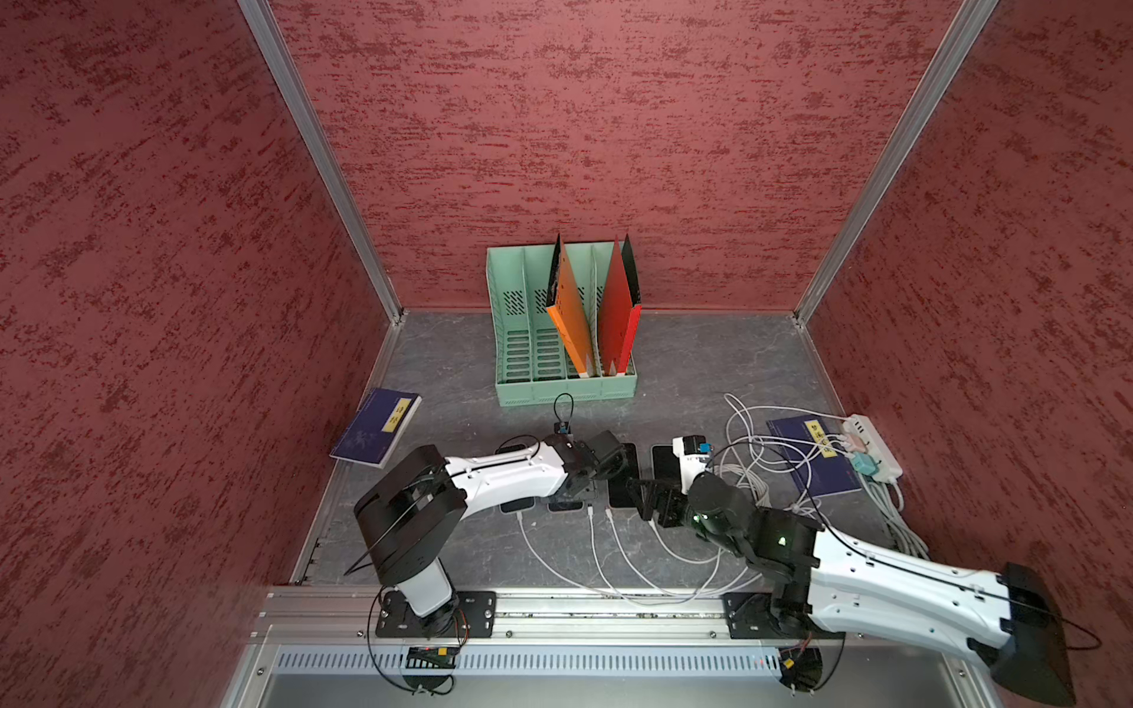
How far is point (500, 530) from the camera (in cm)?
86.1
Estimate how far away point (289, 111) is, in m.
0.818
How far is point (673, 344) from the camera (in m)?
1.164
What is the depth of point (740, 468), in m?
0.922
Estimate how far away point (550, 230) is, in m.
1.057
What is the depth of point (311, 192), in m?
0.890
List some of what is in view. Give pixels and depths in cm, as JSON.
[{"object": "green plastic file organizer", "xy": [533, 364], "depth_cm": 111.3}, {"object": "white power strip", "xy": [889, 469], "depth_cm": 90.1}, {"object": "orange folder", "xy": [564, 306], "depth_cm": 85.8}, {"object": "aluminium front rail", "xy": [674, 615], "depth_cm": 76.8}]
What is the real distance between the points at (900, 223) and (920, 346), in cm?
26.4
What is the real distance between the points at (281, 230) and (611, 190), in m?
0.672
